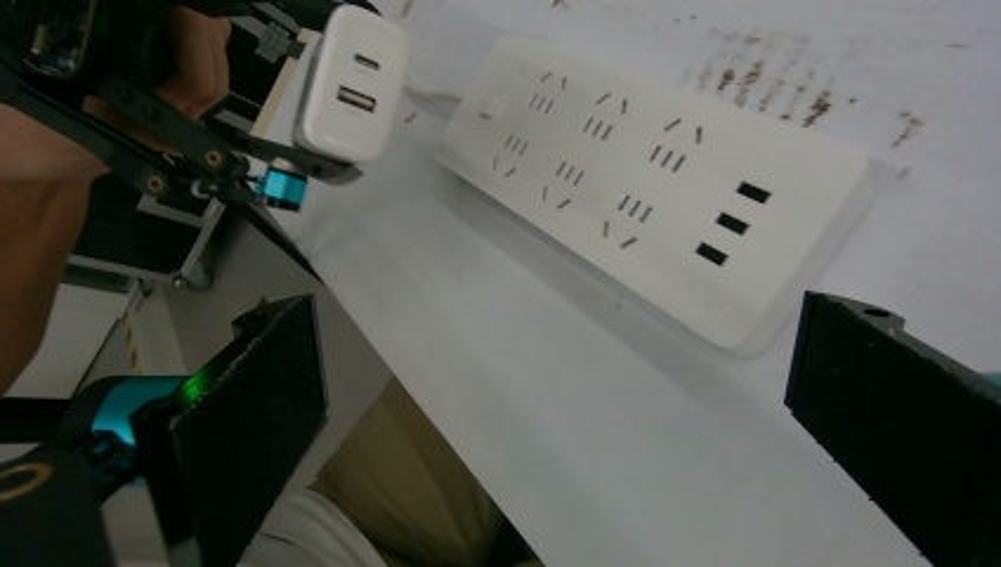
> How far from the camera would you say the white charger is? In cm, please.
Approx. 16.9 centimeters.
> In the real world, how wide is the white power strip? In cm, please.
Approx. 8.4 centimeters.
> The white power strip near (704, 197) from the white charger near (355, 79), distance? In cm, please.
Approx. 14.0 centimeters.
